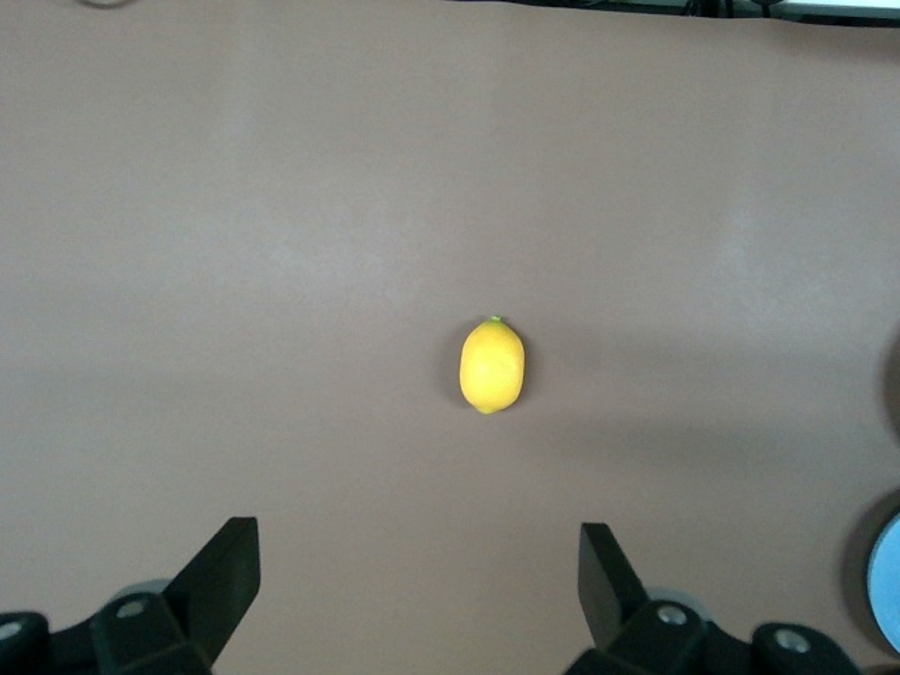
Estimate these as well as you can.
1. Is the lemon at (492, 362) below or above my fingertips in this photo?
above
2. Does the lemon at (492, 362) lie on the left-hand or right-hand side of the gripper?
right
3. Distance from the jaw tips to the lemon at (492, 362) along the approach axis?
33.9 centimeters
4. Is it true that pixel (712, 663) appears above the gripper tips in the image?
no
